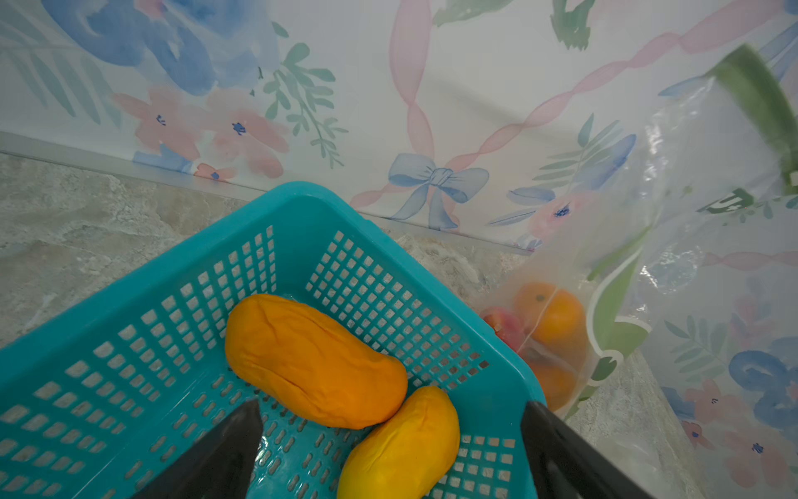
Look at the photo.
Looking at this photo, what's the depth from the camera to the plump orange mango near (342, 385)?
The plump orange mango near (342, 385) lies at roughly 20.9 centimetres from the camera.
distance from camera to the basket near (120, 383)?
The basket near (120, 383) sits 15.6 centimetres from the camera.
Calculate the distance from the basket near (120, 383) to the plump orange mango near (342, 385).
The distance from the basket near (120, 383) to the plump orange mango near (342, 385) is 12.9 centimetres.
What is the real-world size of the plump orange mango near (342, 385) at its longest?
The maximum extent of the plump orange mango near (342, 385) is roughly 14.5 centimetres.
